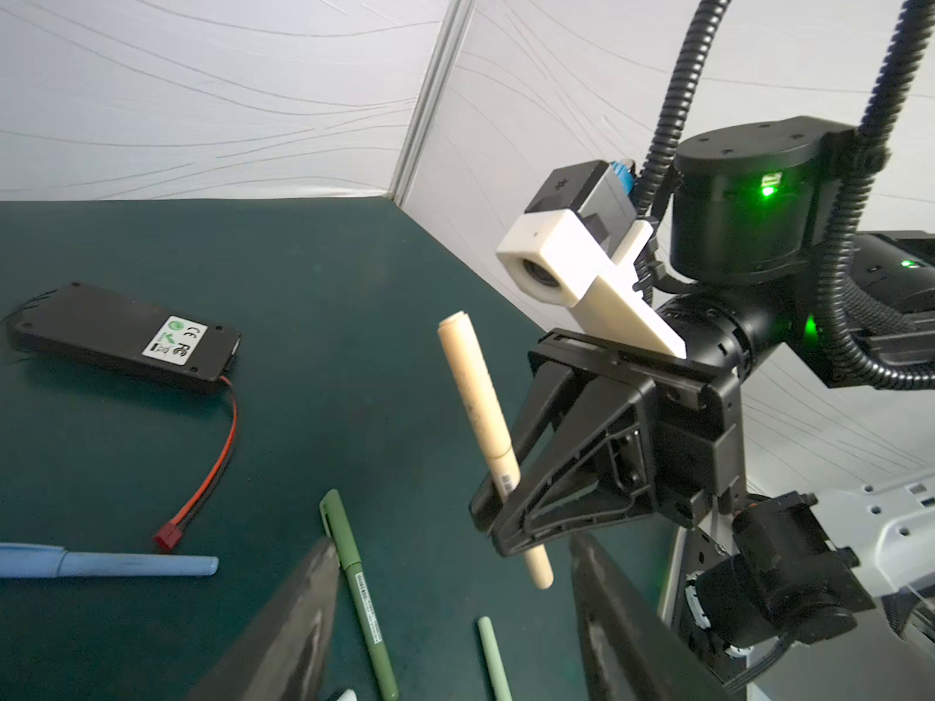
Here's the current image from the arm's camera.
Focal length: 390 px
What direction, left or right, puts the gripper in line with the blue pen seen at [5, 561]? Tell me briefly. The answer is left.
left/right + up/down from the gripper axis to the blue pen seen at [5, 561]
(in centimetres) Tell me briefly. You'd move 24.5 cm to the left and 11.4 cm down.
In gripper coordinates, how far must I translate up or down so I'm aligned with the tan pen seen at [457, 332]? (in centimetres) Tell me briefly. It's 2.7 cm up in the gripper's frame.
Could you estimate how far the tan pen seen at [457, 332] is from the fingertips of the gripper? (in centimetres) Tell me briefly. 6.9 cm, roughly.
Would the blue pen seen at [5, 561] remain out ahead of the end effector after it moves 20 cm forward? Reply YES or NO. NO
